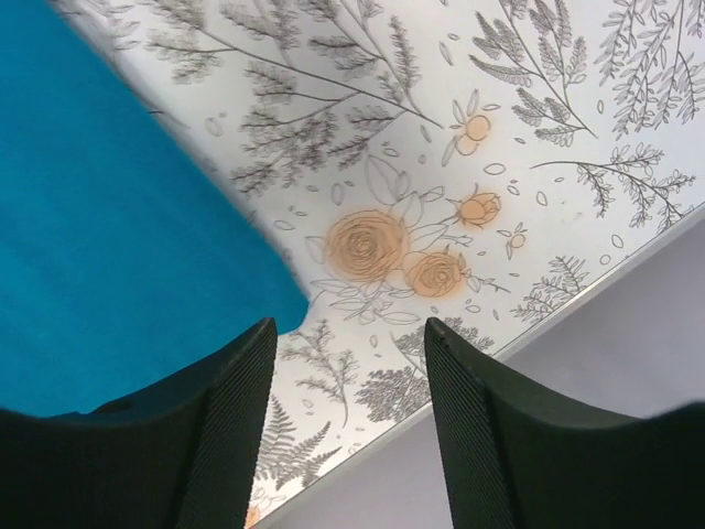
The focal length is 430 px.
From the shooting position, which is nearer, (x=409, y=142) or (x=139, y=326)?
(x=409, y=142)

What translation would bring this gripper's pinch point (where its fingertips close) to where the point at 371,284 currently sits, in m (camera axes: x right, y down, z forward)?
(0.011, -0.011, 0.069)

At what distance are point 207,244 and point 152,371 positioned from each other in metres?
0.085

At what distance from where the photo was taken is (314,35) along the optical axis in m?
0.154

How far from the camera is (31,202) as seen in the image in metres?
0.171

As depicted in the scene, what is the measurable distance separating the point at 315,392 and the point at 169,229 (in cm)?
12.7

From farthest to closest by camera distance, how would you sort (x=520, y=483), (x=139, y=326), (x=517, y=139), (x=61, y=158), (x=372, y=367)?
(x=372, y=367)
(x=139, y=326)
(x=517, y=139)
(x=61, y=158)
(x=520, y=483)

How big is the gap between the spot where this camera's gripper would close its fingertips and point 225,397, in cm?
6.5

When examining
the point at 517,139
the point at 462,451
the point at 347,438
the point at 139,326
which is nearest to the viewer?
the point at 462,451

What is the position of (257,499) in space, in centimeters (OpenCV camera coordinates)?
(-6.8, 16.4, 30.6)

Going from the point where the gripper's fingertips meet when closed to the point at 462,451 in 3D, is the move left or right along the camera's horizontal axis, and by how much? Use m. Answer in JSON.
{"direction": "right", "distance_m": 0.026}

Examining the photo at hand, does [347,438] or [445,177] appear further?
[347,438]

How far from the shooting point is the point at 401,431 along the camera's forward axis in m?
0.287

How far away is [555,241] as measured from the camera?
0.720 ft

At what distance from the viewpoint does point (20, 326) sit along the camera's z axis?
201mm

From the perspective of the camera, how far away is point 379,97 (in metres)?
0.169

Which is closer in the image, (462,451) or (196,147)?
(462,451)

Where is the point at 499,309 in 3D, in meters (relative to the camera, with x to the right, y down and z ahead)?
(0.081, 0.022, 0.239)

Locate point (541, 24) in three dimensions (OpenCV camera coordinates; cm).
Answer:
(7.2, -9.3, 16.3)

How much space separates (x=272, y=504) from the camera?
312 millimetres

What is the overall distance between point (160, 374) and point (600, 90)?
0.249 meters

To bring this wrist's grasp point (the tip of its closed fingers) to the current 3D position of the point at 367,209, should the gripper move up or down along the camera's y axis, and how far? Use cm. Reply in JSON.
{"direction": "up", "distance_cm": 4.6}

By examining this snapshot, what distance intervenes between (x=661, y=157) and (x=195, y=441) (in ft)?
0.753

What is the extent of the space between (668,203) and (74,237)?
0.918 ft

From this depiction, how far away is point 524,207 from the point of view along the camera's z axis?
8.11 inches

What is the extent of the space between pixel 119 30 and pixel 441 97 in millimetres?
118

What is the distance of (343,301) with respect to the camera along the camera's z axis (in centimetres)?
22.1
